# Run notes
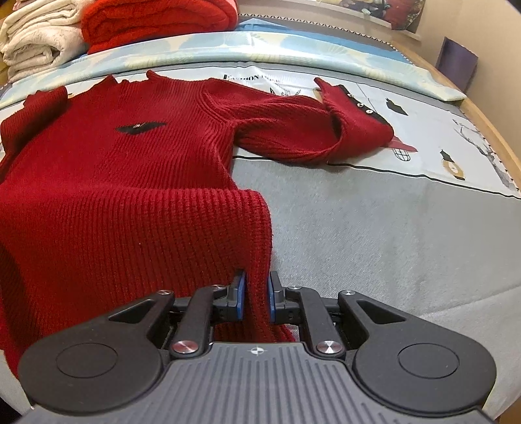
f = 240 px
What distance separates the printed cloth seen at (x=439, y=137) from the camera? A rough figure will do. Roughly 0.40 m.
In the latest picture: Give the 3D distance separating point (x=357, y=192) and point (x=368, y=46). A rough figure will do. Roughly 0.92 m.
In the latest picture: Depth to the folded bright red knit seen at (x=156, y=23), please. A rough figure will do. Roughly 0.55 m.
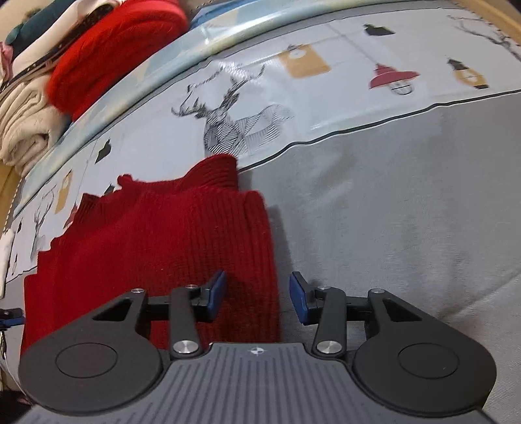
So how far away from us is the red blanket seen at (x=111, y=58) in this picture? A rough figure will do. Roughly 0.55 m.
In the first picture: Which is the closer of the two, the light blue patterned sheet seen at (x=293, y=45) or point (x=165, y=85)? Point (x=165, y=85).
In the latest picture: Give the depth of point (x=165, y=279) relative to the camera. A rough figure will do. Roughly 0.17 m.
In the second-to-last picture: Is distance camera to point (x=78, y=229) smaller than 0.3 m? Yes.
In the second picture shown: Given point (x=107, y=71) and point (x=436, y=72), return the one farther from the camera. Point (x=107, y=71).
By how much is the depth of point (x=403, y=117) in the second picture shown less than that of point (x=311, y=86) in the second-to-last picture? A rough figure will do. 0.22 m.
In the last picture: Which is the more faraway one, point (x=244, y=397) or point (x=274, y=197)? Point (x=274, y=197).
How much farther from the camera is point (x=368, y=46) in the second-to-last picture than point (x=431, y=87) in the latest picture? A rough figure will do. 0.54 m.
